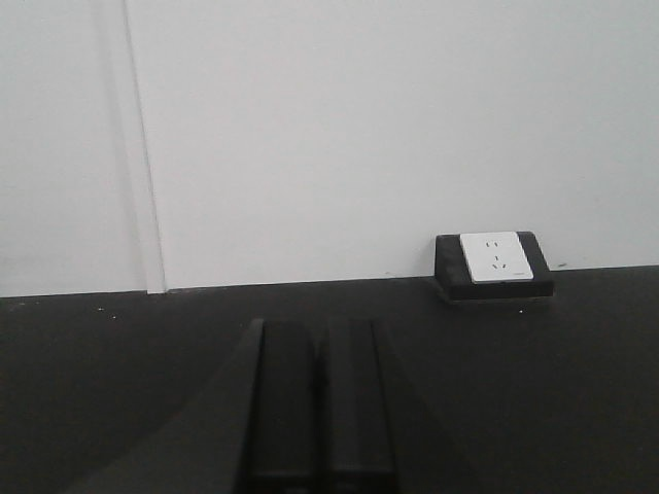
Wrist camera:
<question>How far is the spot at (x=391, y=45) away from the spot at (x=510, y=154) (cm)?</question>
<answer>23.2 centimetres</answer>
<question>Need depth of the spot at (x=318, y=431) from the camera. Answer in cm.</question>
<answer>8.2 centimetres</answer>
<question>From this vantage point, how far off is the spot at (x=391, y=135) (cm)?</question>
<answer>72.4 centimetres</answer>
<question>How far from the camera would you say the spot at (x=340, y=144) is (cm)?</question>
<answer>72.5 centimetres</answer>
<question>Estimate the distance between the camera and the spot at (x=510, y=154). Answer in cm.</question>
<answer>73.8 centimetres</answer>
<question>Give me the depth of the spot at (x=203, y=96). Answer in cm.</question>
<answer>70.0 centimetres</answer>
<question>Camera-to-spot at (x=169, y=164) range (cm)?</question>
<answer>72.5 centimetres</answer>
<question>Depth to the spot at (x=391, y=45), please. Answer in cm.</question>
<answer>69.0 centimetres</answer>
